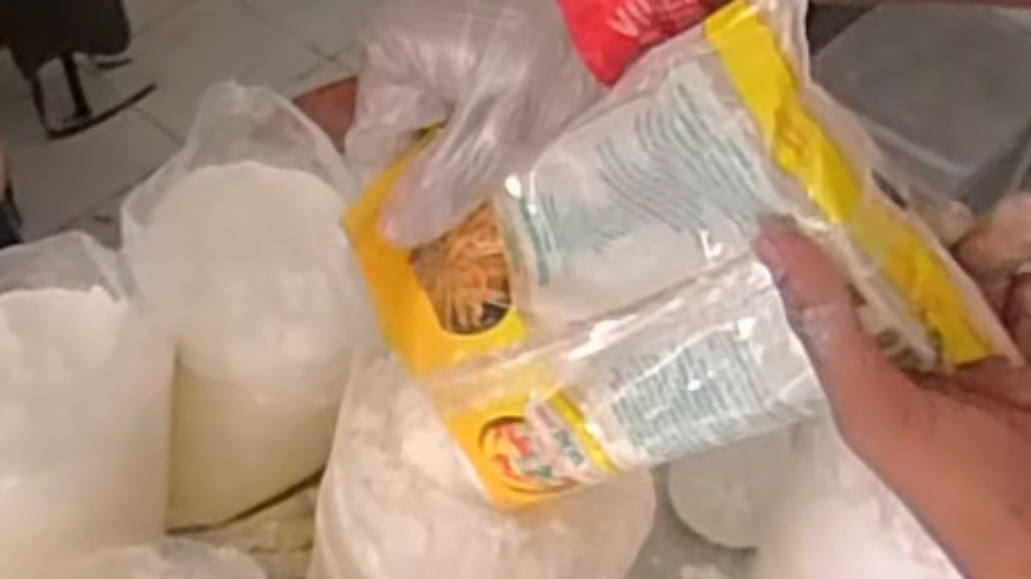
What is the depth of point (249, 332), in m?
0.63
